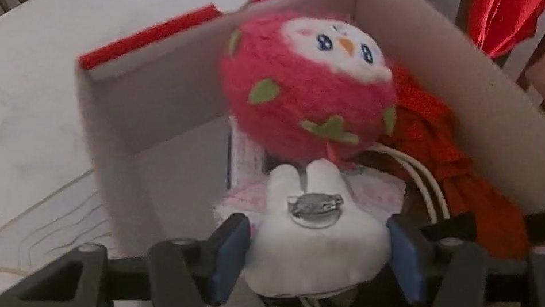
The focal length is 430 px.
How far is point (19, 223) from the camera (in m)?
0.263
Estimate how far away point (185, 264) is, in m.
0.088
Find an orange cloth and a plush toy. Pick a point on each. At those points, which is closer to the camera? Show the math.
Orange cloth: at (424, 129), depth ≈ 24.3 cm
Plush toy: at (309, 87), depth ≈ 19.6 cm
Compare the depths: 19.6 < 24.3
Closer to the camera: plush toy
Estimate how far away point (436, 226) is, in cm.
21.3
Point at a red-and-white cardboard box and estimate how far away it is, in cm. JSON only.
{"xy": [150, 90], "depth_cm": 26.5}
